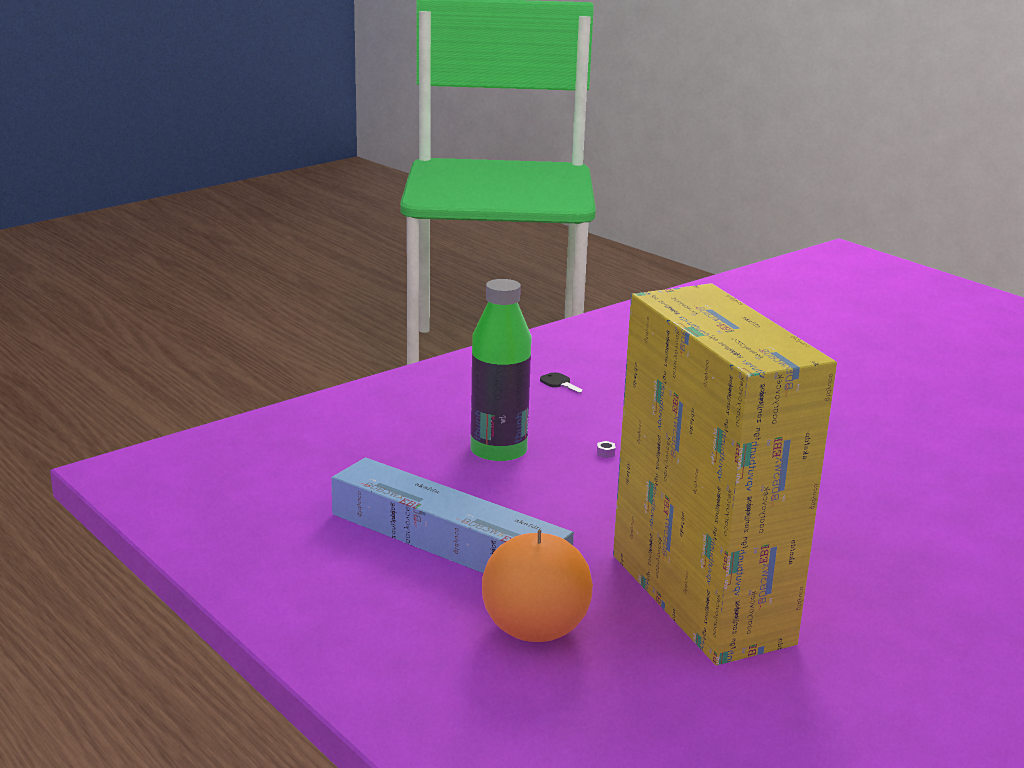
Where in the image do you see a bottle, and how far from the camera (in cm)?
(500, 376), 119.0 cm

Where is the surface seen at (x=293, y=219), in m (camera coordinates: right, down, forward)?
(-0.709, -0.533, 4.391)

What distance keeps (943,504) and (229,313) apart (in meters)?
2.719

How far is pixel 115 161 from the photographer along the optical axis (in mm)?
4417

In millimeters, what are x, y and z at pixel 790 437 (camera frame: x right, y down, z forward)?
(184, 35, 894)

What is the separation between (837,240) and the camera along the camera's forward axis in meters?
1.838

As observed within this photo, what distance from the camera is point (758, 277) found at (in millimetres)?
1693

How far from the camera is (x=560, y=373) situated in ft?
4.586

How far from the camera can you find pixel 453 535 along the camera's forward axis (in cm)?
105.6

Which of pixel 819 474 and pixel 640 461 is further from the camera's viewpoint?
pixel 640 461

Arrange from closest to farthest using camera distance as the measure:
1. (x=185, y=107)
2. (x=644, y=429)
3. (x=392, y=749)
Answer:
(x=392, y=749)
(x=644, y=429)
(x=185, y=107)

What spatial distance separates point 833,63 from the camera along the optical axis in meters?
3.547

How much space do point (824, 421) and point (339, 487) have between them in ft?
1.353

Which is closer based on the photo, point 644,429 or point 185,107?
point 644,429

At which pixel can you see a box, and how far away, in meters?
(429, 513), 1.063 meters

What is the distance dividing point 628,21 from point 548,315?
97.2 cm

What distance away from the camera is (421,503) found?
1076mm

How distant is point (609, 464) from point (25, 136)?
3.453 metres

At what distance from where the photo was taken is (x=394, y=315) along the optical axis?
11.978 feet
